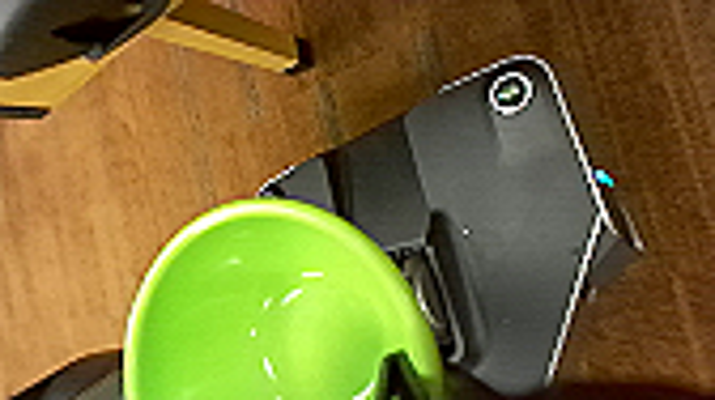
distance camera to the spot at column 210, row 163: 143 cm.
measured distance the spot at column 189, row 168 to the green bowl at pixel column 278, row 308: 150 cm.
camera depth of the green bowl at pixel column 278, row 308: 17 cm.
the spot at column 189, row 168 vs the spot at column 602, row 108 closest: The spot at column 602, row 108.
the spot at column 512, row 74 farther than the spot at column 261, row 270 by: 36 cm.
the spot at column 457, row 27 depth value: 85 cm.
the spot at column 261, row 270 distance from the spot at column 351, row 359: 5 cm.
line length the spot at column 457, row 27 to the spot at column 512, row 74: 39 cm.
